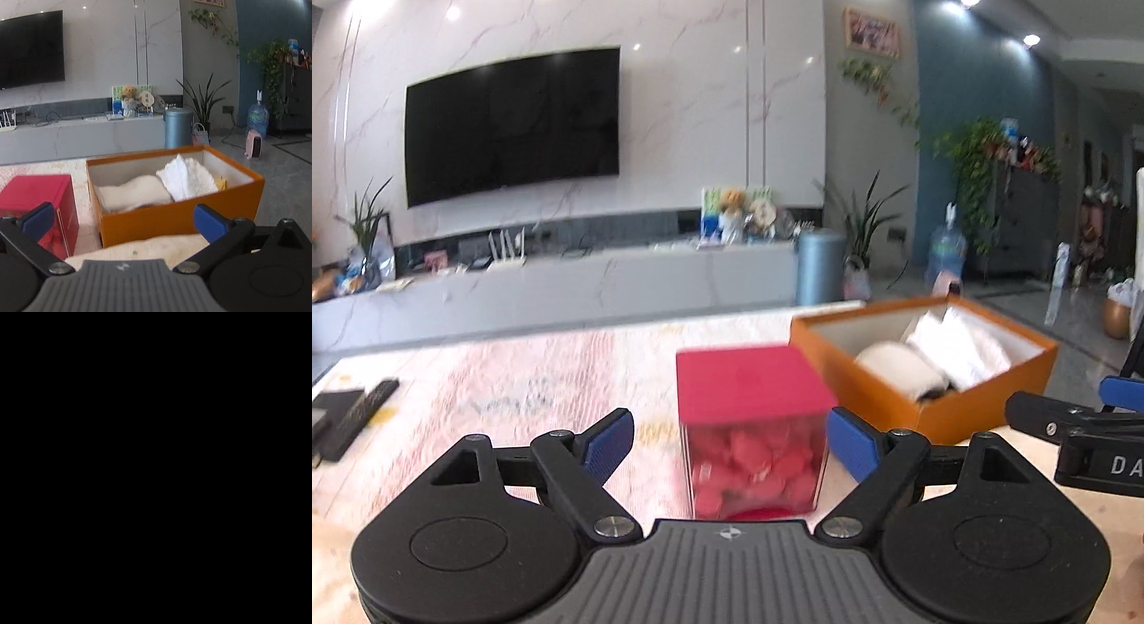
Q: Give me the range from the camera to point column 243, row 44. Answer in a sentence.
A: Looking through the camera, point column 243, row 44 is about 2.23 m away.
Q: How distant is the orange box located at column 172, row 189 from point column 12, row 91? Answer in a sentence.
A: The direct distance between point column 12, row 91 and the orange box located at column 172, row 189 works out to 2.00 m.
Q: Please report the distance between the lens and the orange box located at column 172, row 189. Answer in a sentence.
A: The orange box located at column 172, row 189 appears at a camera distance of 0.39 m.
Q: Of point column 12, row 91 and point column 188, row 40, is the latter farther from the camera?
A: yes
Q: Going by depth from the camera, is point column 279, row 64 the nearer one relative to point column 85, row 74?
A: no
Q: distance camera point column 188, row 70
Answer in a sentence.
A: The depth at point column 188, row 70 is 2.16 m.
